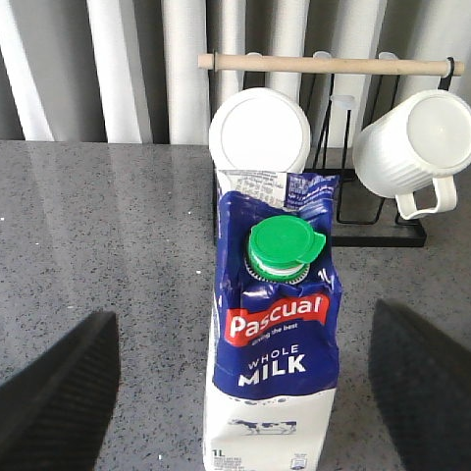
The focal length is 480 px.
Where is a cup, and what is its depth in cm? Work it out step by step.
Position in the image: (424, 141)
Edges: (391, 110), (456, 203)
Size in pixels = sqrt((456 - 391)^2 + (203 - 110)^2) = 113 px
Real size: about 9.7 cm
Distance = focal length * real size / size in pixels = 480 * 9.7 / 113 = 41.2 cm
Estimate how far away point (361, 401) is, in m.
0.368
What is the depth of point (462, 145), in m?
0.407
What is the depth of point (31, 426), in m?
0.069
